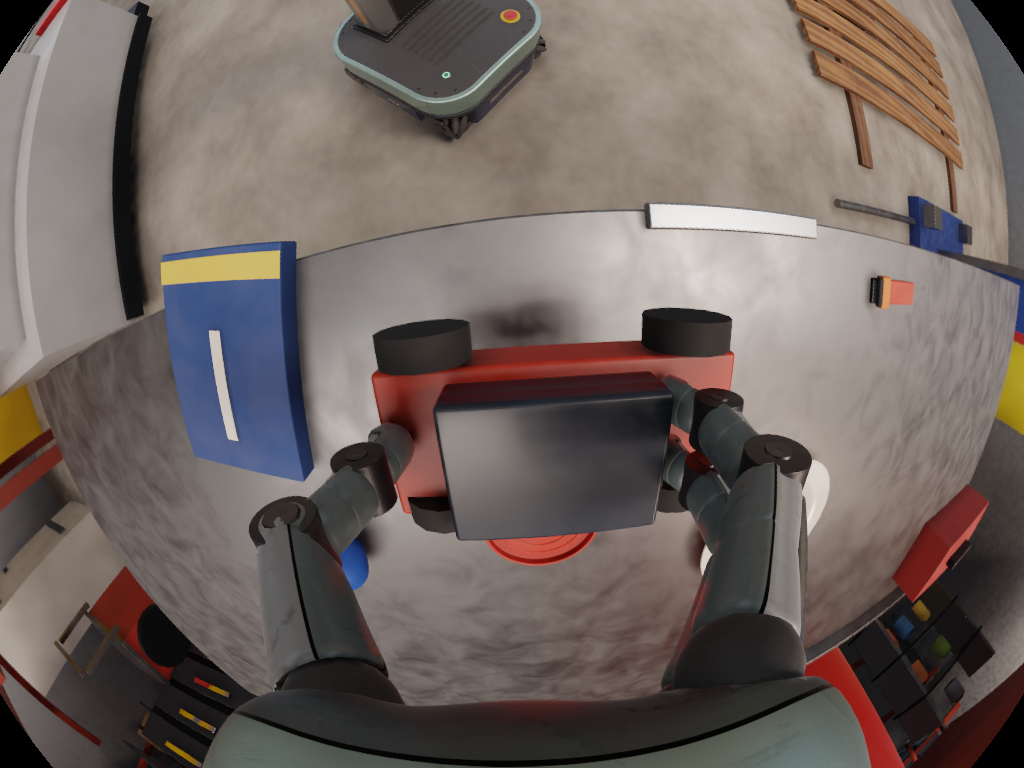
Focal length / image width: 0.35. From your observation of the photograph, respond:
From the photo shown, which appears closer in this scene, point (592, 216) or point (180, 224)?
point (592, 216)

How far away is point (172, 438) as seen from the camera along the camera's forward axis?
0.254m

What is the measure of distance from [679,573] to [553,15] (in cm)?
142.8

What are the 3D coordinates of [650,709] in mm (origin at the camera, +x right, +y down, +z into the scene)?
(14, 34, 24)

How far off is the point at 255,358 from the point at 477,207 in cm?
89.5

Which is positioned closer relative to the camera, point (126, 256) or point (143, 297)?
point (126, 256)

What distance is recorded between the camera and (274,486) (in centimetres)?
27.2

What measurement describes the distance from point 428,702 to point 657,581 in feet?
1.589

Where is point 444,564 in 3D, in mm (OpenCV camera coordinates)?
(-63, 169, 305)

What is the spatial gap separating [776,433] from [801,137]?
142.4 centimetres

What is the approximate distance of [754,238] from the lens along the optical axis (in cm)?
20.8

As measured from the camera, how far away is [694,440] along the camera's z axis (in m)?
0.100

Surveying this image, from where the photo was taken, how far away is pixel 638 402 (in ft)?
0.342

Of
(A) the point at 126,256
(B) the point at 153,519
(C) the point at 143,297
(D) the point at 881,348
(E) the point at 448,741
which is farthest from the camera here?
(C) the point at 143,297

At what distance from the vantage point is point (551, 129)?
869 mm

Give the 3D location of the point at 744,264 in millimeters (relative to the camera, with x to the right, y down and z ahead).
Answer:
(170, -87, 216)

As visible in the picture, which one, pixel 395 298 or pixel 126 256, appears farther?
pixel 126 256

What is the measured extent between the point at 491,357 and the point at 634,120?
44.89 inches

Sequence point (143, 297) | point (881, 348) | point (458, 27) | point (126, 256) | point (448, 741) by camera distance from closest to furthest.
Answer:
point (448, 741)
point (881, 348)
point (458, 27)
point (126, 256)
point (143, 297)

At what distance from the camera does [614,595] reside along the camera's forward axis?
33.4 centimetres

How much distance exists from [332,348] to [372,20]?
2.812 ft

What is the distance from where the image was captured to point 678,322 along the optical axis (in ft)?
0.367

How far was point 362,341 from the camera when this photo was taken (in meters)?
0.229
